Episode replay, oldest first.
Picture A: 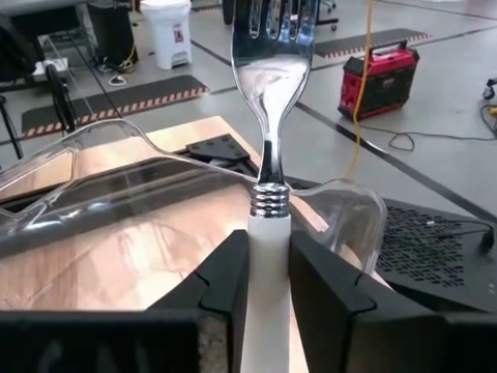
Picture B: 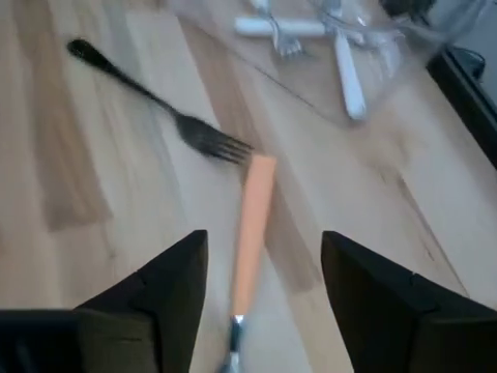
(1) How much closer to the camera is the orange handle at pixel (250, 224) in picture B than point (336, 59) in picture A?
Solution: 2.99 meters
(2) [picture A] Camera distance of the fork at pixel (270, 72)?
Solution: Approx. 0.10 meters
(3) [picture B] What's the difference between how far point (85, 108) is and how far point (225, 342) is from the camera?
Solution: Approx. 0.04 meters
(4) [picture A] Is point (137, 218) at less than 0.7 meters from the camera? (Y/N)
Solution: Y
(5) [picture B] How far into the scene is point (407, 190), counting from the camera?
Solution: Approx. 0.28 meters
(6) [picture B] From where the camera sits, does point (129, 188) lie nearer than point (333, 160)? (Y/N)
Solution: Y
